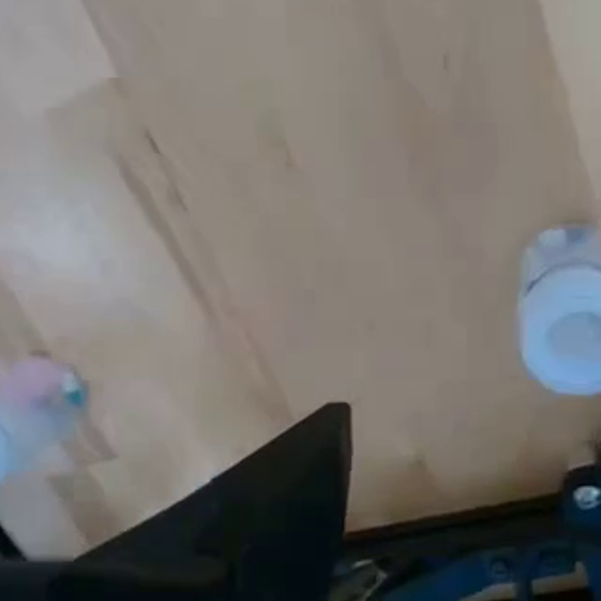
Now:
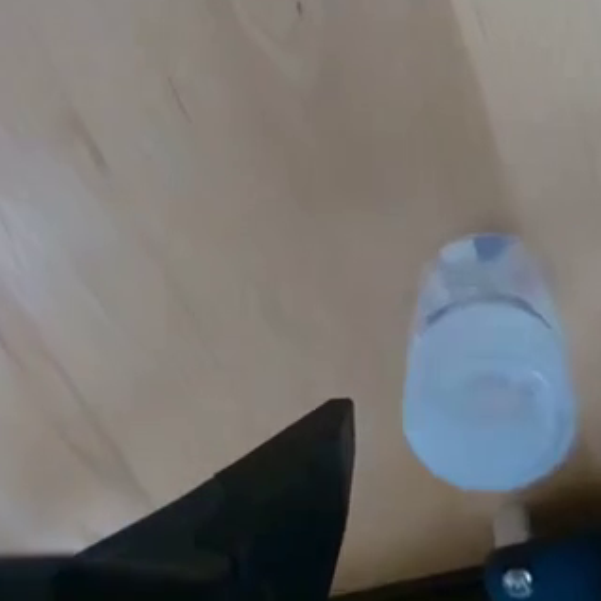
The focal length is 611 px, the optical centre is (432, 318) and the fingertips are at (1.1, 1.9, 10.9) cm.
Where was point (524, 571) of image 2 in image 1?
[591, 488]
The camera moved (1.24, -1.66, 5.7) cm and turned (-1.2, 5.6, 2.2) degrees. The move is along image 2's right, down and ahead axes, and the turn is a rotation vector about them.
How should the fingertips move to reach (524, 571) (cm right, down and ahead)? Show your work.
Same point in image 1: (591, 488)
Lens distortion: small
Corrected for the turn = (591, 488) rotated by (1.2, -5.6, -2.2) degrees = (534, 466)
Shift in y = 466 − 571 = -105 px
Pixels from centre = 466 − 318 = 148 px
Depth = (focal length × move down − pixels from centre × move ahead) ÷ shift = (611 × (-1.66) − 148 × 5.7) ÷ (-105) = (-1014.26 − 843.6) ÷ (-105) = -1857.86 ÷ (-105) = 17.7 cm
Right of the camera = (x − centre x) × depth ÷ focal length = (524 − 432) × 17.7 ÷ 611 = 2.7 cm
Down from the camera = (y − centre y) × depth ÷ focal length = (571 − 318) × 17.7 ÷ 611 = 7.3 cm
From the fingertips = (right, down, depth) − fingertips = (2.7, 7.3, 17.7) − (1.1, 1.9, 10.9) = (1.6, 5.4, 6.8) cm
Between the fingers? no
